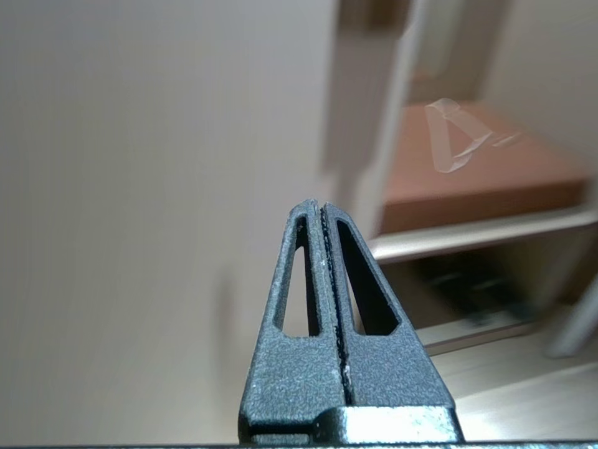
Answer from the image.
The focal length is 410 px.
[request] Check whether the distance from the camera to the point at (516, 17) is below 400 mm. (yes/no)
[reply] no
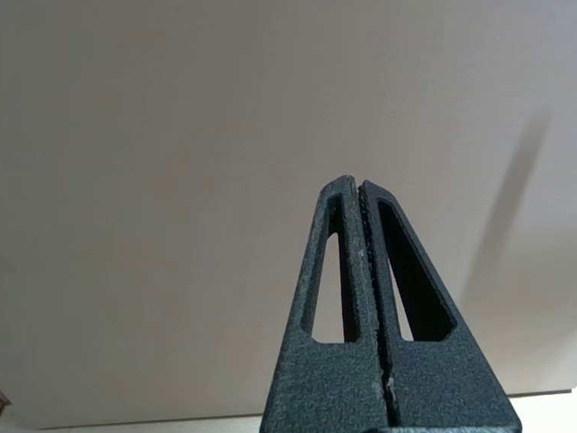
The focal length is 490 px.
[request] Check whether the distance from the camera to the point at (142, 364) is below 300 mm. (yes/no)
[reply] no
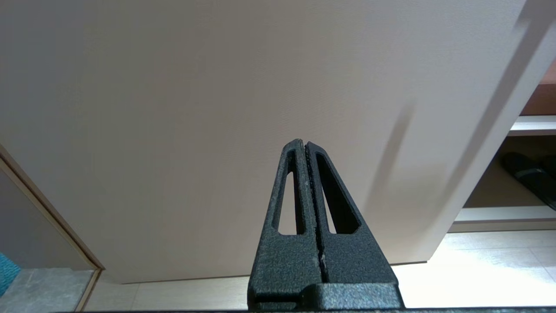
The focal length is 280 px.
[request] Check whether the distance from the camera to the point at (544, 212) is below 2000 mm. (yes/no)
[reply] yes
